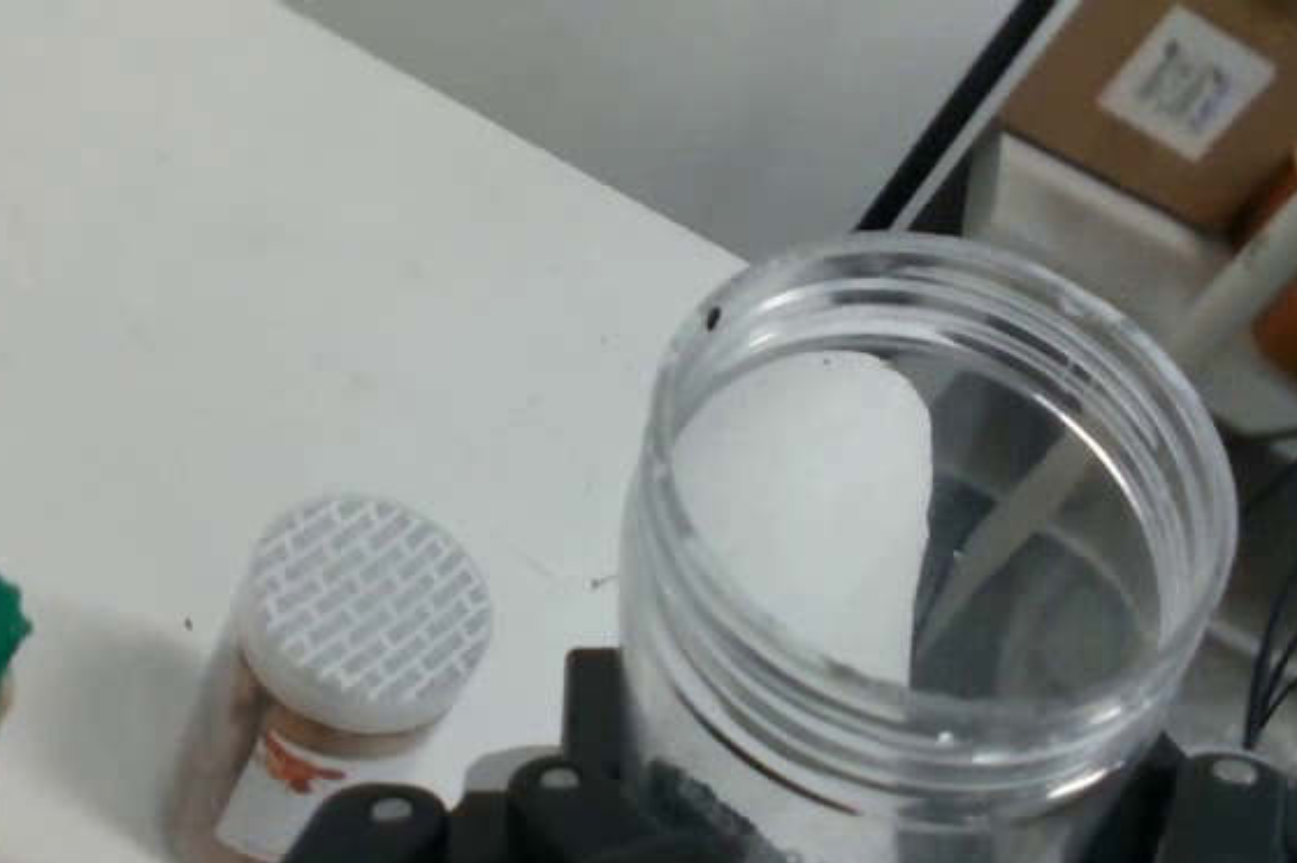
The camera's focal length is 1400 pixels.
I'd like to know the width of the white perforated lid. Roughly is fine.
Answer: ~6 cm.
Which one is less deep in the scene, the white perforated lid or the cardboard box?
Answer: The white perforated lid.
